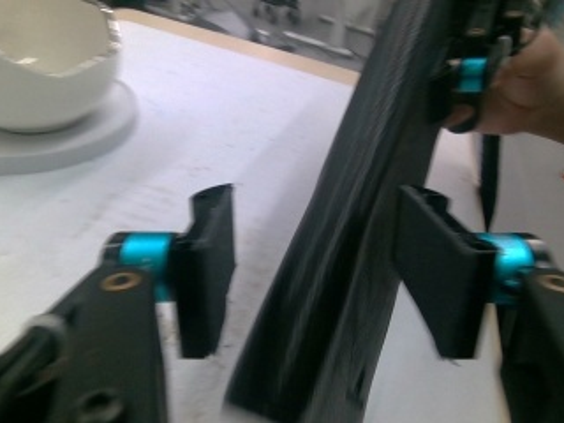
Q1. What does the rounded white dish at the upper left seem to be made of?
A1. It seems to be made of glazed ceramic.

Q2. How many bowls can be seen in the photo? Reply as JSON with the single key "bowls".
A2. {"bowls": 1}

Q3. Could you work out the distance between the spot seen at <349, 219> and point <16, 332> (mm)? A rough figure will do. Leave out the unit.
A3. 172

Q4. Estimate the distance that separates point <404, 46> and point <397, 351>. [mm] A rough figure will do. Leave out the unit.
A4. 161

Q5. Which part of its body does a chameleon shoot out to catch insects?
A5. A chameleon shoots out its long, sticky tongue to catch insects.

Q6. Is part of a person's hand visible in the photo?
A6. Yes, at the right.

